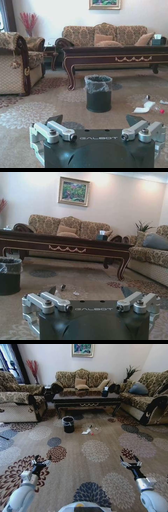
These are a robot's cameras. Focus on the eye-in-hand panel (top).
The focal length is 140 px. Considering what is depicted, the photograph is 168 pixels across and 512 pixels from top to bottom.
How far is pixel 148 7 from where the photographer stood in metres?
3.477

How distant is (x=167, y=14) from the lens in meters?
3.542

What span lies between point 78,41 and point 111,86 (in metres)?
2.408

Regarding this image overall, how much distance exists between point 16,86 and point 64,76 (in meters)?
1.068

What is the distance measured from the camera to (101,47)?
156.5 cm

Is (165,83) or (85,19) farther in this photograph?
(85,19)

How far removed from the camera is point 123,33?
10.874 ft

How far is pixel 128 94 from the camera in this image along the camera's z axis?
152.4cm

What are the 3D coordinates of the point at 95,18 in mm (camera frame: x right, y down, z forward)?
(289, -1650, 3487)

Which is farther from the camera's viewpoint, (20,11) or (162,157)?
(20,11)

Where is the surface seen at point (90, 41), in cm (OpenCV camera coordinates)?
(14.7, -102.0, 329.1)

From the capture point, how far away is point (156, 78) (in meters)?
2.161

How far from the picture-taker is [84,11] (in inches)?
135.00

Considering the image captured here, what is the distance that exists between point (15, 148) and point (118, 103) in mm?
909

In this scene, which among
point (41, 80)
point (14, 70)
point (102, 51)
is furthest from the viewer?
point (41, 80)

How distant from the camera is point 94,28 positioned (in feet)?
10.923

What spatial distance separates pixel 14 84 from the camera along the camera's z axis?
1.462 metres

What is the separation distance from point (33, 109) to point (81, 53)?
2.615 feet

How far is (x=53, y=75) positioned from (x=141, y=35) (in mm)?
2347

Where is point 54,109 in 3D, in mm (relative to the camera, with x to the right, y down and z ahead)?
(-260, 224, 1232)

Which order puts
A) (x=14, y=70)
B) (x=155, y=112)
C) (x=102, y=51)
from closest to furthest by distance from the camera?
(x=155, y=112) → (x=14, y=70) → (x=102, y=51)

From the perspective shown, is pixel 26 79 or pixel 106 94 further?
pixel 26 79

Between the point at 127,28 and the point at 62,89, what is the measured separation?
2.502 meters
